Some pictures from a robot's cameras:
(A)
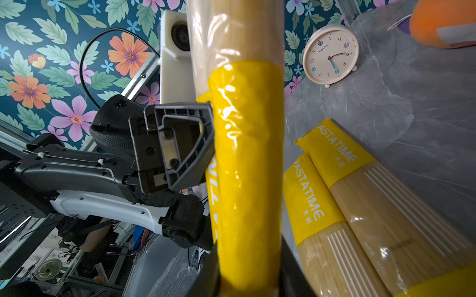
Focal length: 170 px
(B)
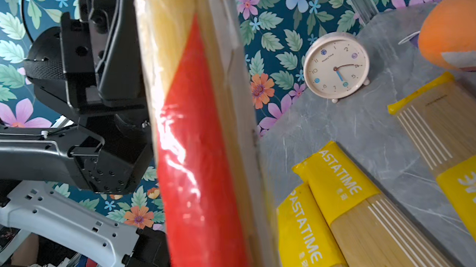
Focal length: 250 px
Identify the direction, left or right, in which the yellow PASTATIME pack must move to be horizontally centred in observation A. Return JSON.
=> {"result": "left"}
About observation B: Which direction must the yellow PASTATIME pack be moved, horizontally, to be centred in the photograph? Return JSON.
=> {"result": "left"}
